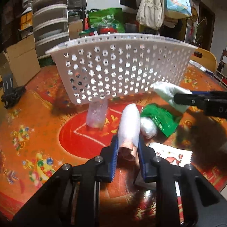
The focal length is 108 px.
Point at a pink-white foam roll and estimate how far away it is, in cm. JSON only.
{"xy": [129, 126], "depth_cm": 12.5}
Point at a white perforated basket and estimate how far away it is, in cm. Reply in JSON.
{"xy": [123, 69], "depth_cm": 16.6}
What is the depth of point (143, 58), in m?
0.160
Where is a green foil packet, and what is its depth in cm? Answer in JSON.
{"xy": [159, 120], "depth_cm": 15.8}
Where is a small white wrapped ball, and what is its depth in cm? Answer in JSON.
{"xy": [147, 127], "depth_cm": 14.3}
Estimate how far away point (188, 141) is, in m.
0.154
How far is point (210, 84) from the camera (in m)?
0.318
